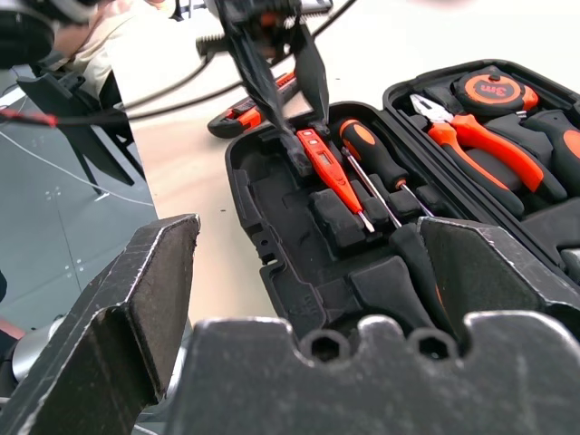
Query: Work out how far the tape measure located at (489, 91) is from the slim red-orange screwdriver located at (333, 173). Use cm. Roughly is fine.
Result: ~16 centimeters
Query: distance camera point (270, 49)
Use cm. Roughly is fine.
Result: ~27 centimeters
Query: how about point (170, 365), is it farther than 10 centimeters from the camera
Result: nope
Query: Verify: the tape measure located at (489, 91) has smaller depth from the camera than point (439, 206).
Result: nope
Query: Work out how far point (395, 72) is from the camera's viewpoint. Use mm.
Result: ~400 millimeters
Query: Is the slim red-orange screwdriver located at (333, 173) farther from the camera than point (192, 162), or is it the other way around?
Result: point (192, 162)
